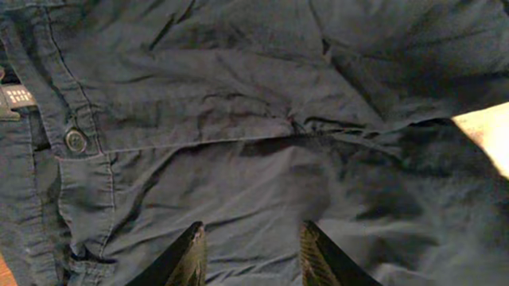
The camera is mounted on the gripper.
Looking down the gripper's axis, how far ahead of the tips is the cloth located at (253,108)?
About 0.129 metres
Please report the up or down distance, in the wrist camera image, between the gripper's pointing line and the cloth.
Up by 0.006 metres
